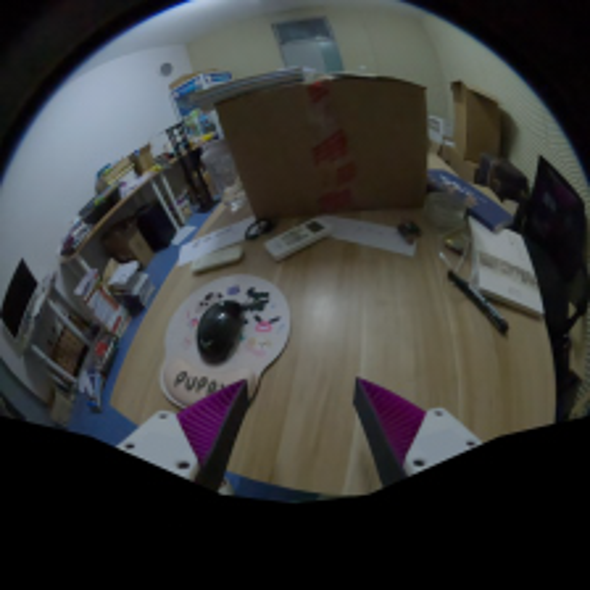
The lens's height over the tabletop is 28.0 centimetres.
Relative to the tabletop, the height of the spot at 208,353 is 2.2 centimetres.
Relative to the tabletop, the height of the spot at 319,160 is 13.6 centimetres.
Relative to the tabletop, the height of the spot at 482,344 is 0.0 centimetres.
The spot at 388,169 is 10.4 centimetres above the tabletop.
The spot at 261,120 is 24.3 centimetres above the tabletop.
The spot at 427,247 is 0.0 centimetres above the tabletop.
